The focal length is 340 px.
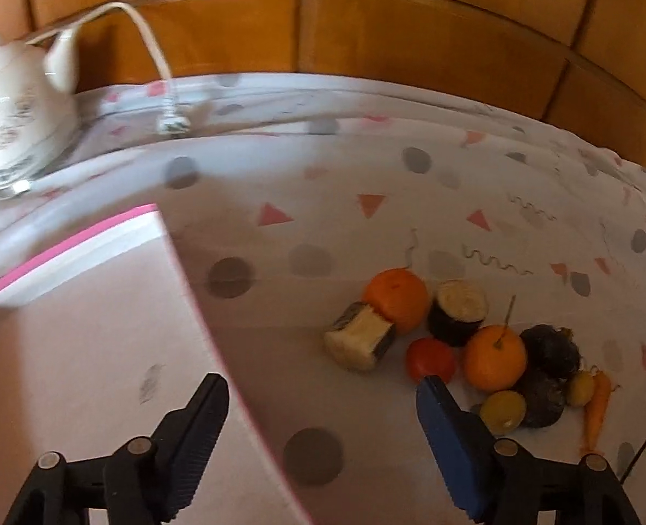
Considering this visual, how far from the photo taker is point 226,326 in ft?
0.610

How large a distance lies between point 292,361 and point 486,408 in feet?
0.370

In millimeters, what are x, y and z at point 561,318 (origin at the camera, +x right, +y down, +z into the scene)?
(195, 41, 220)

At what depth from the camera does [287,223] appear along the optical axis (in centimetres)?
24.3

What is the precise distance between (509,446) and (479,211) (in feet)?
0.855

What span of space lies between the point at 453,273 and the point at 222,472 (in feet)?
0.661

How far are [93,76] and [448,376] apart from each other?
0.519 meters

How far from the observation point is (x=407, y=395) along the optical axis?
0.567 ft

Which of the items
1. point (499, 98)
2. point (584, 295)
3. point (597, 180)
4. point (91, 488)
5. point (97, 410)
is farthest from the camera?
point (499, 98)

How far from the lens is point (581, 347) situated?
8.05 inches

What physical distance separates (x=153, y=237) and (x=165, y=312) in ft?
0.201

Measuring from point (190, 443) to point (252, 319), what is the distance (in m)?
0.120

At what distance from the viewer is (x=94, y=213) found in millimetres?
232

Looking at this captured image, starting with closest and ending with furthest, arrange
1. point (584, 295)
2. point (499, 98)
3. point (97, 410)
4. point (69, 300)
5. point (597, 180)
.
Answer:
point (97, 410) < point (69, 300) < point (584, 295) < point (597, 180) < point (499, 98)

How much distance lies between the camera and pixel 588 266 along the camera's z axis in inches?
10.37

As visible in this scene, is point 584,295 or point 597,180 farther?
point 597,180

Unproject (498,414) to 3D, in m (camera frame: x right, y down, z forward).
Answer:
(0.096, 0.080, 0.151)

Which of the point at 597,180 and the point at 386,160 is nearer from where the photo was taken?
the point at 386,160

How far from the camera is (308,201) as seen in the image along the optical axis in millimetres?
261

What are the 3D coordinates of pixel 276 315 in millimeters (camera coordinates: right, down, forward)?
(-27, 31, 194)

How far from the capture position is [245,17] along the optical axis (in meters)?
0.310

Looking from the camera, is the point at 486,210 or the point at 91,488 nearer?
the point at 91,488

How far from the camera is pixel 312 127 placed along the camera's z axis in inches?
11.45
